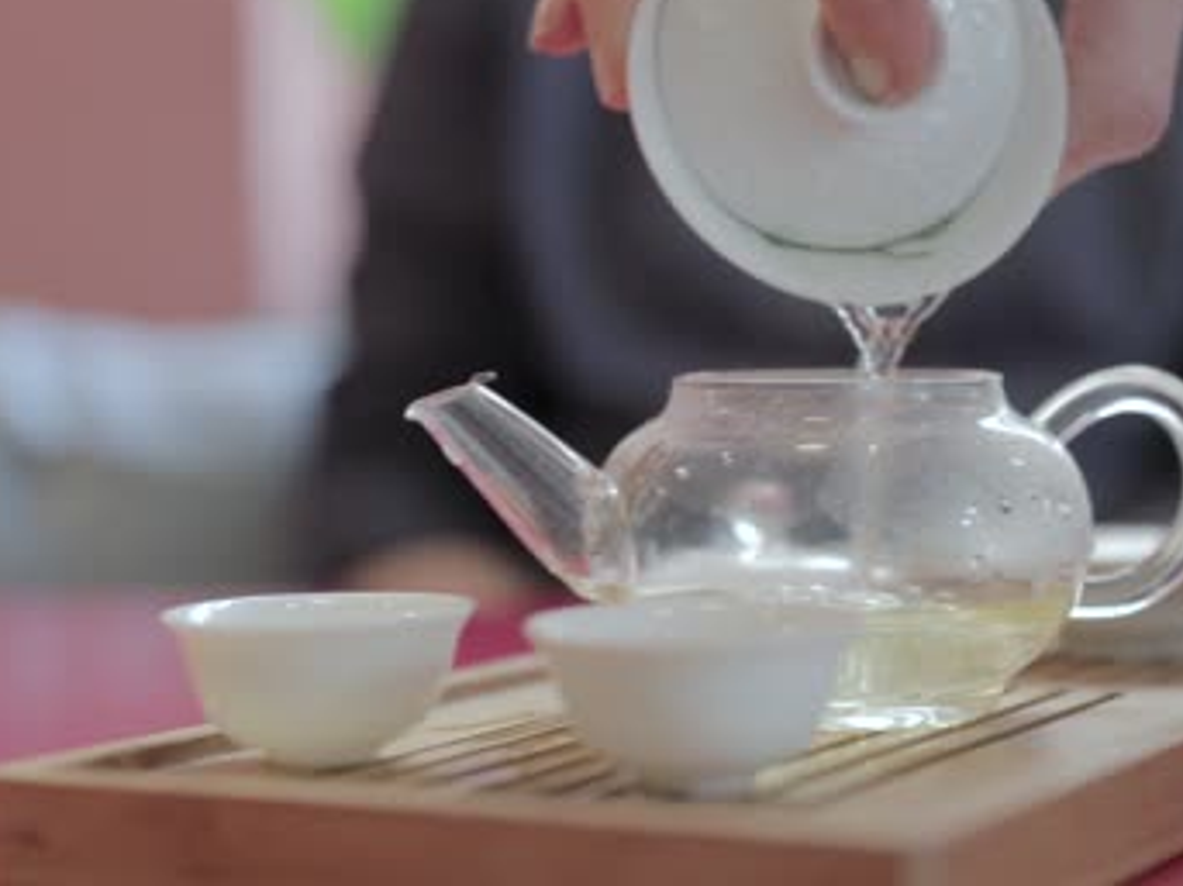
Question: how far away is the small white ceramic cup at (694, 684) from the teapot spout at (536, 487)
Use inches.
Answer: roughly 5.6 inches

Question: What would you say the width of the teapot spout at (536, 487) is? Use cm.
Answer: 1.9 centimeters

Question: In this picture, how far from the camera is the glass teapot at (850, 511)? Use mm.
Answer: It's roughly 808 millimeters from the lens.

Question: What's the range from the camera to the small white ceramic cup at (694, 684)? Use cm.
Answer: Roughly 69.5 centimeters.

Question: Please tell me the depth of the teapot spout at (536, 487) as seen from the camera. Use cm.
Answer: I'd estimate 83.0 centimeters.

